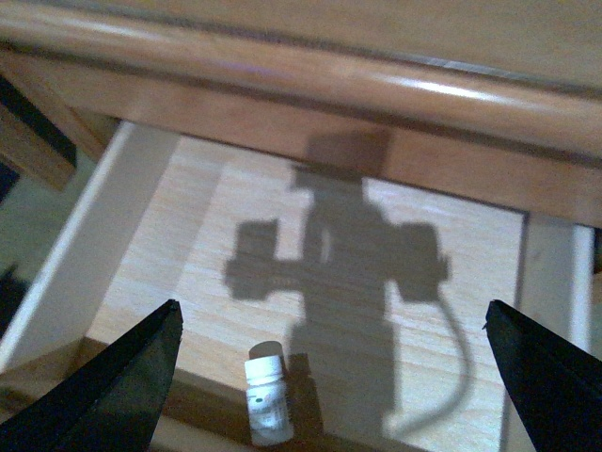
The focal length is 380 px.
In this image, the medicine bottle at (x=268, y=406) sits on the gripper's left.
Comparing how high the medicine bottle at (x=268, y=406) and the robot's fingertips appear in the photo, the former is lower.
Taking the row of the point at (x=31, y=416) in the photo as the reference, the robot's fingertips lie above it.
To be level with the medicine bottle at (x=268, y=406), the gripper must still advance 3.4 in.
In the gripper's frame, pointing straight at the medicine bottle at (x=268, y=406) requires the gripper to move down.
